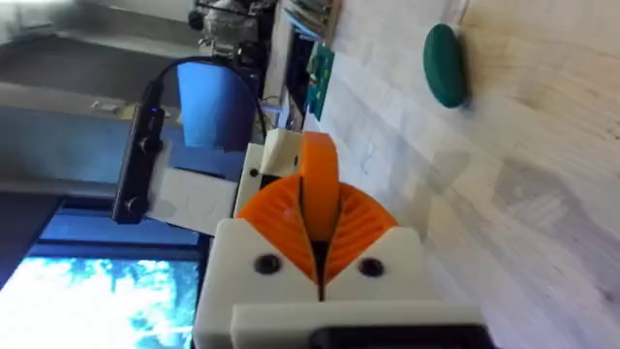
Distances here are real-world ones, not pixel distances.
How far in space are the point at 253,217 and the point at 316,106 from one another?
0.715 m

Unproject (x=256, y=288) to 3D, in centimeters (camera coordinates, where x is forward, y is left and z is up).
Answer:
(13.4, 2.2, -4.5)

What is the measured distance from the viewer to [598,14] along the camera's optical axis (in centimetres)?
21.9

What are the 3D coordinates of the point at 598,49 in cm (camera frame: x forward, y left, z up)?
(21.7, -17.4, 7.3)

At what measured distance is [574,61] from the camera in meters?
0.230

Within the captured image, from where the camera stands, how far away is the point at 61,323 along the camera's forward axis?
280.5cm

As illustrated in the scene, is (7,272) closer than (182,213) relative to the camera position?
No

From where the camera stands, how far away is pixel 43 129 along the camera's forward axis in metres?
3.101

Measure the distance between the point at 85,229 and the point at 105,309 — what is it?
729mm

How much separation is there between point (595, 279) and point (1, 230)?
3.824 meters

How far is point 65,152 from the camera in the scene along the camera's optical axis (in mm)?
3246

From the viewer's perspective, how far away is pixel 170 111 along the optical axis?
3.766 m

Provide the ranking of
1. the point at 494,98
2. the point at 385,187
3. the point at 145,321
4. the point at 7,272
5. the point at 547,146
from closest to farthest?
the point at 547,146
the point at 494,98
the point at 385,187
the point at 7,272
the point at 145,321

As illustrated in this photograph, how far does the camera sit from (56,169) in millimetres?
3317

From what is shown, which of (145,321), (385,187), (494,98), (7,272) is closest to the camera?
(494,98)

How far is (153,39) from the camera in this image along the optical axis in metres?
5.342

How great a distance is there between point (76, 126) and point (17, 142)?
1.752 ft

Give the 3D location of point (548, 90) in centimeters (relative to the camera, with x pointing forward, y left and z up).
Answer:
(24.6, -16.4, 5.5)

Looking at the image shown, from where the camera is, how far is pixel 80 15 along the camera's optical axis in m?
5.147

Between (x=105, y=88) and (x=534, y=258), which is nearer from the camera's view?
(x=534, y=258)

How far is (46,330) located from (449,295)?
347.9 centimetres

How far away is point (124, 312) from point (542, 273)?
11.139ft
